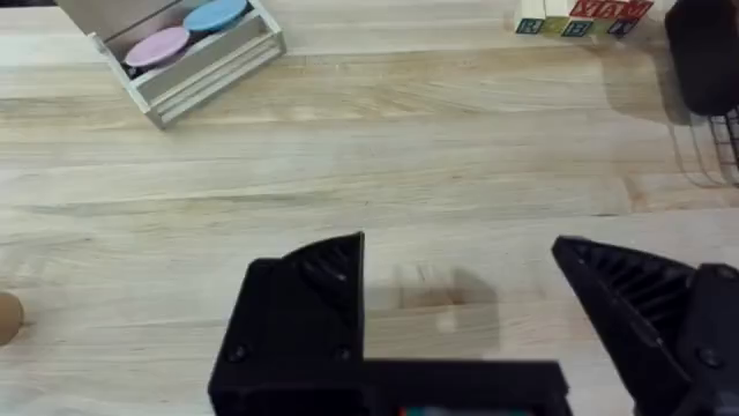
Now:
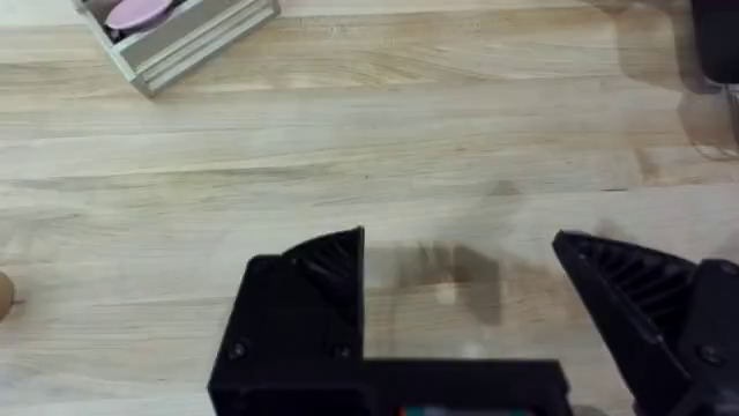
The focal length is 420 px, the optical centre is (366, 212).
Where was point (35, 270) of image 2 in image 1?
[45, 293]
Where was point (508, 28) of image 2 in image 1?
[499, 65]
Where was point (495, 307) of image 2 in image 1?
[494, 329]
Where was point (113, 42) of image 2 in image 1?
[130, 78]
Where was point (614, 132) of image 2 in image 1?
[603, 160]
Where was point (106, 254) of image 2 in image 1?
[115, 277]
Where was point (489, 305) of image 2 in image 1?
[487, 327]
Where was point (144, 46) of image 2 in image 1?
[159, 82]
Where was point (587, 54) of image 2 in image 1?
[574, 89]
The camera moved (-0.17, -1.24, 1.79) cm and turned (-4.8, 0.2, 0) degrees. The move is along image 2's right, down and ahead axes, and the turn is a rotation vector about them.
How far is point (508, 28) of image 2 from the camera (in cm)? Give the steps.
In image 1: (499, 65)
Lens distortion: small
Corrected for the turn = (499, 65) rotated by (4.8, -0.2, 0) degrees = (502, 24)
Parallax in x = 502 - 508 = -6 px, too small to triangulate
Estimated depth: about 51.1 cm
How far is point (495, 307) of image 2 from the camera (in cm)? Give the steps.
In image 1: (494, 329)
Lens distortion: small
Corrected for the turn = (494, 329) rotated by (4.8, -0.2, 0) degrees = (490, 292)
Parallax in y = 292 - 307 = -15 px
Pixels from centre = 292 - 212 = 80 px
Depth = (focal length * move down - pixels from centre * move ahead) / parallax = (420 * (-1.24) - 80 * 1.79) / (-15) = (-520.8 - 143.2) / (-15) = -664 / (-15) = 44.3 cm
